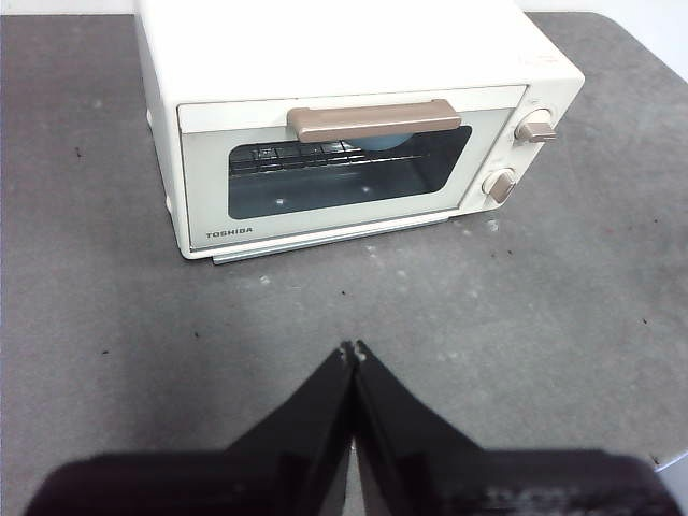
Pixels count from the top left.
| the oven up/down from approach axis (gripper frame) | up by 3.6 cm |
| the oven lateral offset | left by 0.6 cm |
